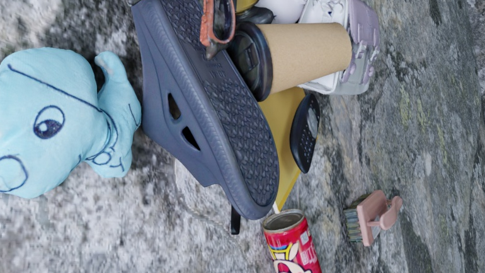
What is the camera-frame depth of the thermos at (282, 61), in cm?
67.4
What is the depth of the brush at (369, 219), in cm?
94.8
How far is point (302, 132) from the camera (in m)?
0.760
